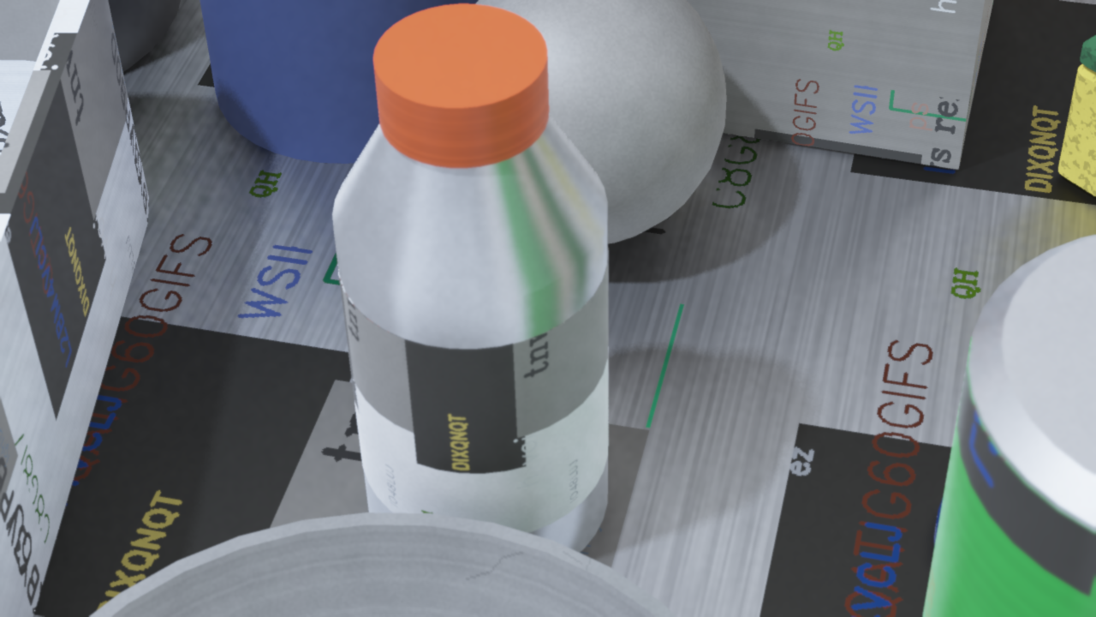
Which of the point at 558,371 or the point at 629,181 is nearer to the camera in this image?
the point at 558,371

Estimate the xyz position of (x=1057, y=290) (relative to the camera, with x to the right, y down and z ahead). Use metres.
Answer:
(0.073, -0.003, 0.288)

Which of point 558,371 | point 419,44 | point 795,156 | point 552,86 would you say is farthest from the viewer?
point 795,156

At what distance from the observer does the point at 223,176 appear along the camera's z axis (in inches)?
19.75

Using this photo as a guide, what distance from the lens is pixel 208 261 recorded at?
0.479m

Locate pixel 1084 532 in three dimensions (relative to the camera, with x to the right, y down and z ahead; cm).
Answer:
(7.0, 2.9, 26.3)

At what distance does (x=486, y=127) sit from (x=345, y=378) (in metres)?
0.125

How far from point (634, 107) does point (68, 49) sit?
0.395 feet

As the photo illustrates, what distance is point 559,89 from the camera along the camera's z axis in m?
0.433

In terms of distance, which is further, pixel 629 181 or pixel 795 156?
pixel 795 156

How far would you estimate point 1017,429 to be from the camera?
270mm

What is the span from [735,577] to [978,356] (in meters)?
0.135

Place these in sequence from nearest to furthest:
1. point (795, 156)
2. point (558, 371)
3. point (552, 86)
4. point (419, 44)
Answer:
1. point (419, 44)
2. point (558, 371)
3. point (552, 86)
4. point (795, 156)

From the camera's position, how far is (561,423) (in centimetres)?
38.0

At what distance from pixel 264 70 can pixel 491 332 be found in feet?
0.521

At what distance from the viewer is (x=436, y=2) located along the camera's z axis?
19.01 inches

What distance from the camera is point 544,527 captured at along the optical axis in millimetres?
397

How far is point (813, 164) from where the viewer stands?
0.500 m

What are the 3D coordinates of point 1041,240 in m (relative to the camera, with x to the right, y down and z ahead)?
(0.117, -0.016, 0.478)

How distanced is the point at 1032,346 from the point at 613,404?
171 mm

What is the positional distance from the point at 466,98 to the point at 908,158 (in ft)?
0.629

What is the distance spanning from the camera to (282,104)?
495mm
